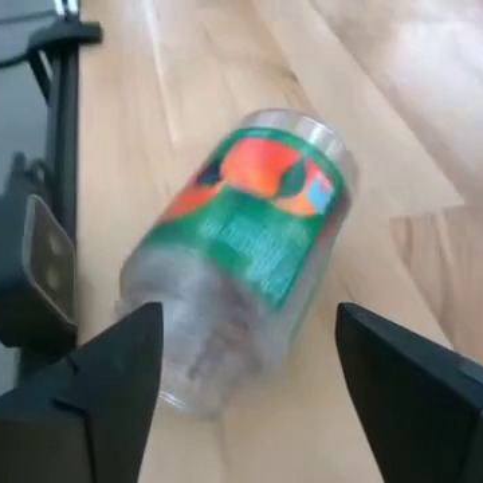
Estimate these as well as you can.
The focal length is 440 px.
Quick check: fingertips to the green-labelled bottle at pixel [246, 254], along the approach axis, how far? Looks like 3.2cm.
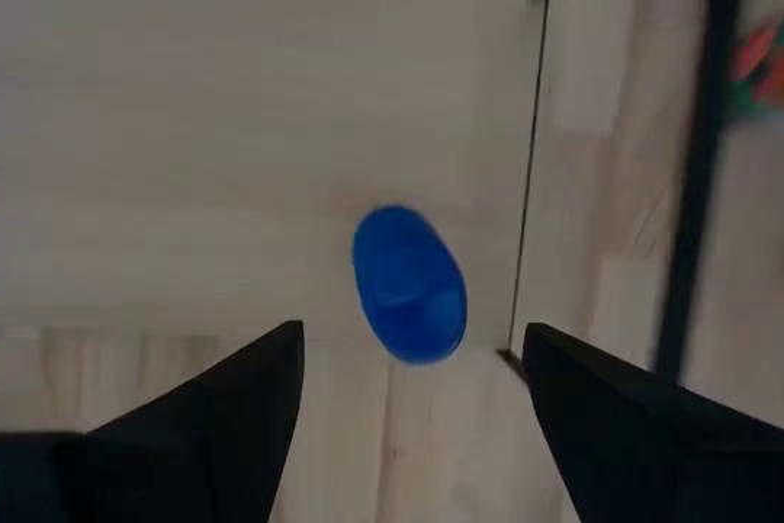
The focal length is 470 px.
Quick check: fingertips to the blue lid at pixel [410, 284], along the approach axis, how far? Looks like 6.7cm.
